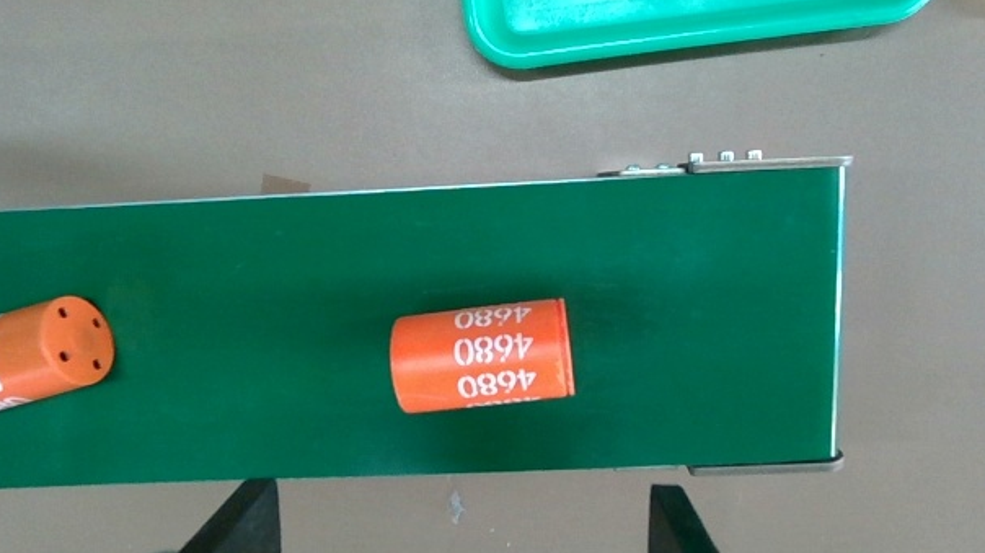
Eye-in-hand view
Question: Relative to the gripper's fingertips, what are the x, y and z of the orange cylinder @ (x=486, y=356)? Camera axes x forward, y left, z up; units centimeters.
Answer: 10.3, -0.1, 2.3

